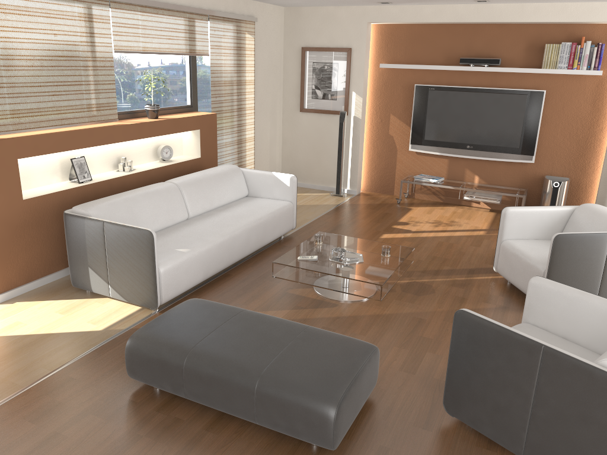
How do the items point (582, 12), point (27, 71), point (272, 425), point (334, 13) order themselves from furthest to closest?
point (334, 13) → point (582, 12) → point (27, 71) → point (272, 425)

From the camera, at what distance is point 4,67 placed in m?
3.81

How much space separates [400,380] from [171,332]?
1.38 metres

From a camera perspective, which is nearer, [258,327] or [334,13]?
[258,327]

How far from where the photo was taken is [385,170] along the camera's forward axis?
7.52m

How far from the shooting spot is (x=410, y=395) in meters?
3.01

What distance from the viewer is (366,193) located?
7625 millimetres

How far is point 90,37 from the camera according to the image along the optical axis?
444cm

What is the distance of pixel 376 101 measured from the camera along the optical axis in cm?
732

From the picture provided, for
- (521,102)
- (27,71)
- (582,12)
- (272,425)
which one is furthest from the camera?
(521,102)

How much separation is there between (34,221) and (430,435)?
10.9 feet

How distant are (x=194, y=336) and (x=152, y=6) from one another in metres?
3.53

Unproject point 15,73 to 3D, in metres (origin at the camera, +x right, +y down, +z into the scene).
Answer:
(-2.13, -1.14, 3.89)

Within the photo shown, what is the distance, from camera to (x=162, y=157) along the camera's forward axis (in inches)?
220

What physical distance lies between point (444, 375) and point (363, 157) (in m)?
4.80

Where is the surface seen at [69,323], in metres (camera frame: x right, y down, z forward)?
(-1.65, 0.68, 3.69)

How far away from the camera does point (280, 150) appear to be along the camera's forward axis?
7846mm

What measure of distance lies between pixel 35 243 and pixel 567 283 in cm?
414

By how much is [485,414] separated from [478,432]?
0.64 ft

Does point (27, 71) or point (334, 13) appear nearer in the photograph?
point (27, 71)

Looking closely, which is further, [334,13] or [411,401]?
[334,13]

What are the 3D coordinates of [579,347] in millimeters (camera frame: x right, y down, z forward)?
(1497, 651, 2851)

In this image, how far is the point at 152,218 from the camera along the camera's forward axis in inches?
176
